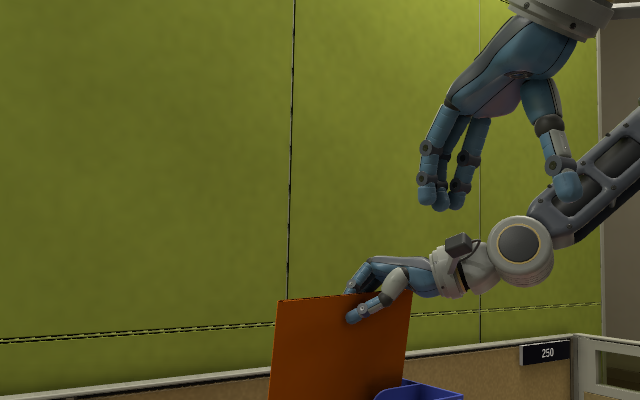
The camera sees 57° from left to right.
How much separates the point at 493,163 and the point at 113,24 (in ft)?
3.002

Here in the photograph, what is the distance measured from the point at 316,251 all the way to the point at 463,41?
2.108 feet

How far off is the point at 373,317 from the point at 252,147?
42.6 centimetres

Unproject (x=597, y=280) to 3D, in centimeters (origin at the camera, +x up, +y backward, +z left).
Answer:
(-22.6, -165.5, -77.8)

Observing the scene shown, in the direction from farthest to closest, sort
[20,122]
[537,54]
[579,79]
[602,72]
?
1. [602,72]
2. [579,79]
3. [20,122]
4. [537,54]

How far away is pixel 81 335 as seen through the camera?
2.834ft

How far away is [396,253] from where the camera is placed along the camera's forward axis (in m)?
1.228

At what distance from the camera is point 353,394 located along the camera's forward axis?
74.9cm

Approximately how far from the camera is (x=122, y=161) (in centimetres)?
91.3

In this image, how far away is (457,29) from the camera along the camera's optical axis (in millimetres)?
1376

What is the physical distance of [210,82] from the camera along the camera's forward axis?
100.6cm

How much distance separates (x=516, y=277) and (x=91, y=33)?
27.63 inches

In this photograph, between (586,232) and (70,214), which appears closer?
(586,232)

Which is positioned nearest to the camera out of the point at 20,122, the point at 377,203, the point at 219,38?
the point at 20,122

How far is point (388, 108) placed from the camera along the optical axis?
123.8cm

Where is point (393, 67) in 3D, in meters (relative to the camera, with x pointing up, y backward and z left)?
(0.281, -1.253, -0.156)

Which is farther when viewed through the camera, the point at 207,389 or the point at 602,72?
the point at 602,72

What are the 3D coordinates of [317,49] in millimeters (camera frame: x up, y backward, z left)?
(291, -1140, 5)

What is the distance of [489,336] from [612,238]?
168.3 cm

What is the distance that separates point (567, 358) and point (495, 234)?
0.989m

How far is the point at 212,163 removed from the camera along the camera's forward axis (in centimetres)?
100.0

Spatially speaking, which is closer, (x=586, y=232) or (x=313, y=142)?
(x=586, y=232)

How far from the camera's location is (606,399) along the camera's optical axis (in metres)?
1.440
